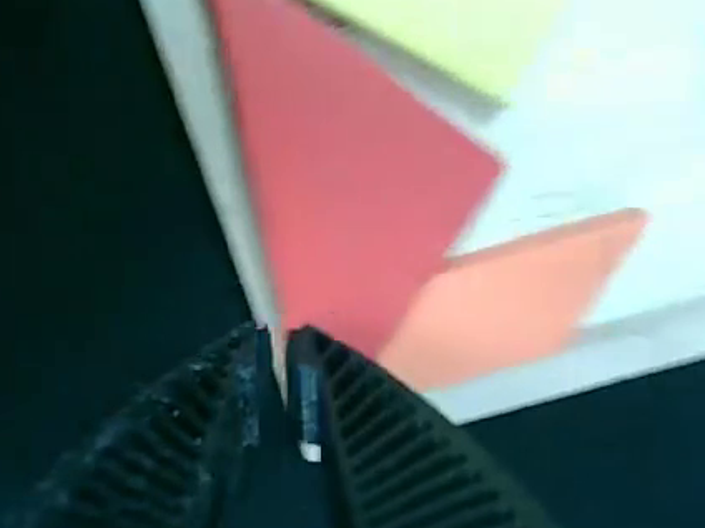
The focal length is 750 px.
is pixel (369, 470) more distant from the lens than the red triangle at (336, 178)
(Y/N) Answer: N
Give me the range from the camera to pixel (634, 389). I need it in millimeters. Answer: 176
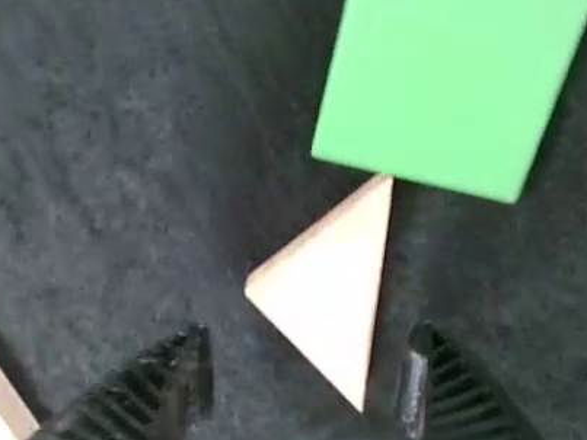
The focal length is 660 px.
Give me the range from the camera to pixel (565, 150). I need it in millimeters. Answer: 116
